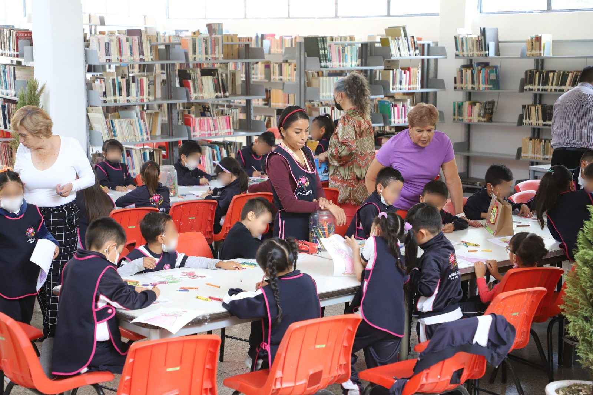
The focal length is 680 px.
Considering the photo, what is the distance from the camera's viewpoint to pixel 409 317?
3203 millimetres

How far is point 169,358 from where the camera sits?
2.29m

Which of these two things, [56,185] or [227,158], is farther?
[227,158]

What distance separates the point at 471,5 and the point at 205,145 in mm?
4373

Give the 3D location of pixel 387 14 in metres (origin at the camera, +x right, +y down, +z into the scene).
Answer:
(1.46, -2.95, 10.98)

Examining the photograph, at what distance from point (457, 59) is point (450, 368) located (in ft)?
25.7

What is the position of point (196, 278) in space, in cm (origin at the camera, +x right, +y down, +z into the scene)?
(-45, 37, 309)

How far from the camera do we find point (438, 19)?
9953mm

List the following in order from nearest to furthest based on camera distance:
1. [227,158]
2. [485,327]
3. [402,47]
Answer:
1. [485,327]
2. [227,158]
3. [402,47]

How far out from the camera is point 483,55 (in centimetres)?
900

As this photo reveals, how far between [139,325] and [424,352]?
106 cm

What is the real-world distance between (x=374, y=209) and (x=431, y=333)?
2.55 ft

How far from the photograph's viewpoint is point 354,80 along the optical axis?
190 inches

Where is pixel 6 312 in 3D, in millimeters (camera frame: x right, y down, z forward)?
(-1438, 569, 3377)

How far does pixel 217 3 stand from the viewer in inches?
557

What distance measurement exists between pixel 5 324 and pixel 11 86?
5.97 m

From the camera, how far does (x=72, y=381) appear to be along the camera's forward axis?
8.22 ft

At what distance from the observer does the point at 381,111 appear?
905 centimetres

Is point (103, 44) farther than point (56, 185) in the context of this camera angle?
Yes

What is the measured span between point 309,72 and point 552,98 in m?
3.14

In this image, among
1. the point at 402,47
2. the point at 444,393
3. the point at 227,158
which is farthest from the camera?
the point at 402,47

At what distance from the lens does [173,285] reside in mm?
2977

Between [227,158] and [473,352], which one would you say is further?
[227,158]
